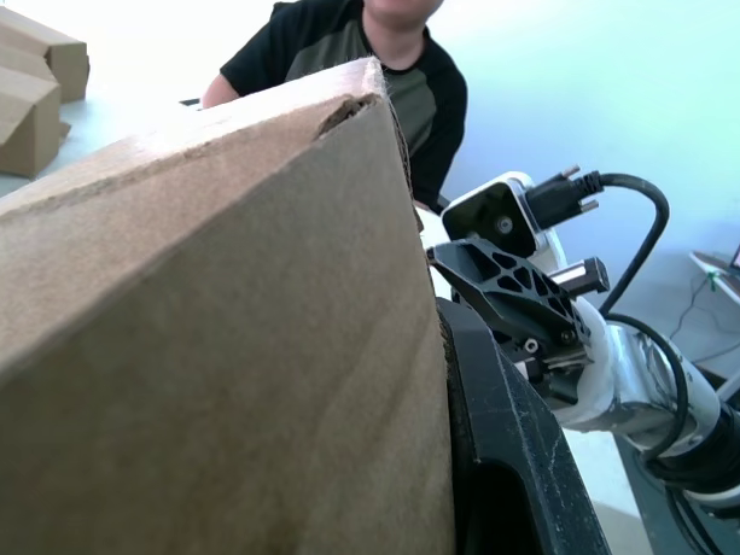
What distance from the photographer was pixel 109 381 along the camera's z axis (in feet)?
0.13

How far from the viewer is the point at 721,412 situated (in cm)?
27.6

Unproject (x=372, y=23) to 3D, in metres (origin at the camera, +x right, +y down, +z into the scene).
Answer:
(0.005, -0.480, 0.891)

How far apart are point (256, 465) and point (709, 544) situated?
0.40m

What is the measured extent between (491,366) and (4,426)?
56mm

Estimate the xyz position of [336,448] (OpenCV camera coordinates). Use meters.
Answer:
(-0.004, 0.020, 0.055)

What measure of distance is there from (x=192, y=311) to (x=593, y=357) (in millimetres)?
202

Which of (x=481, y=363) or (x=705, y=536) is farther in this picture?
(x=705, y=536)

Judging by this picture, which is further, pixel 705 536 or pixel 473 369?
pixel 705 536

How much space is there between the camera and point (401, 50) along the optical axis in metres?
0.92

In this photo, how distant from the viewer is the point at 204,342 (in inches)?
1.80

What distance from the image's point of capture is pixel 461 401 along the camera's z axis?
65 millimetres

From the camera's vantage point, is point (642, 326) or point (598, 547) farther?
point (642, 326)

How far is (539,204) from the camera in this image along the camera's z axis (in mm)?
225

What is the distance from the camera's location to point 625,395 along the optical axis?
0.775 feet

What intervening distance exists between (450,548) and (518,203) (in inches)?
7.47

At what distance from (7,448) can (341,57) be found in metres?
1.00

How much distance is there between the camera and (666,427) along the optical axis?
273 mm

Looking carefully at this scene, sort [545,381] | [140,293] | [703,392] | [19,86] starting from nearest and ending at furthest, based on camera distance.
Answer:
1. [140,293]
2. [545,381]
3. [703,392]
4. [19,86]

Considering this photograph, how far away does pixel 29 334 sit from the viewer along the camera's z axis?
0.132 feet

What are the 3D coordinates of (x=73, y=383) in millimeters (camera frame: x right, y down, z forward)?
(-24, 9, 39)

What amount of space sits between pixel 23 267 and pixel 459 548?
6.2 centimetres

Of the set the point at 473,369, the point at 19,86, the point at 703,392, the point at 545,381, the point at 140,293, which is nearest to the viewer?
the point at 140,293
